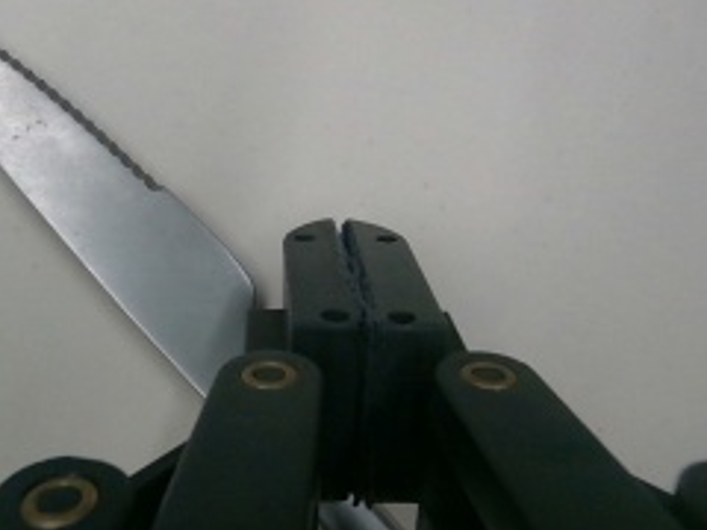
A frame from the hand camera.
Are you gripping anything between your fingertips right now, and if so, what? No, nothing between them.
Which is farther away in this picture, the table knife at pixel (69, 189) or the surface at (310, 369)? Use a full sentence. For the table knife at pixel (69, 189) versus the surface at (310, 369), the deeper object is the table knife at pixel (69, 189).
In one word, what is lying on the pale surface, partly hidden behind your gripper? Knife
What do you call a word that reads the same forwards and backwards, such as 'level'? A word that reads the same both ways is called a palindrome.
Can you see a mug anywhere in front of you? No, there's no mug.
